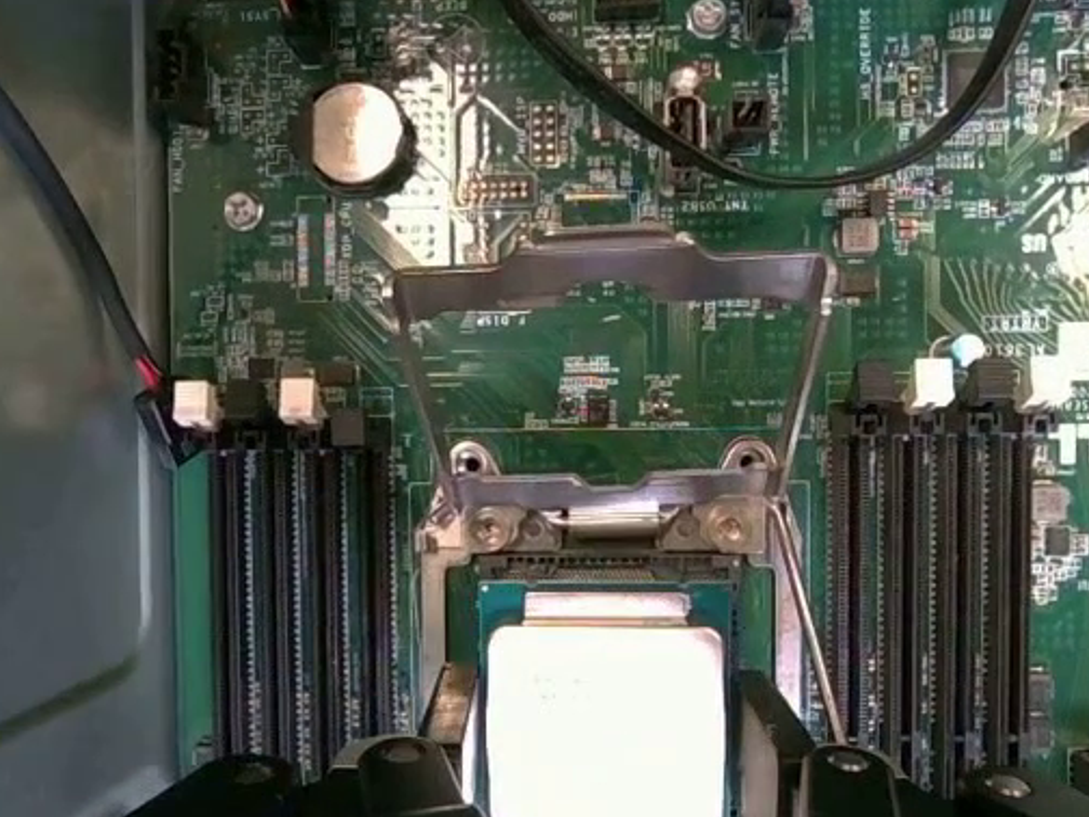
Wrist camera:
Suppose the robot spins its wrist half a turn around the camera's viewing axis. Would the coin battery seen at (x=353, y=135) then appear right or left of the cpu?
Right
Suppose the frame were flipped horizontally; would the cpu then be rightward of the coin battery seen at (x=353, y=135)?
No
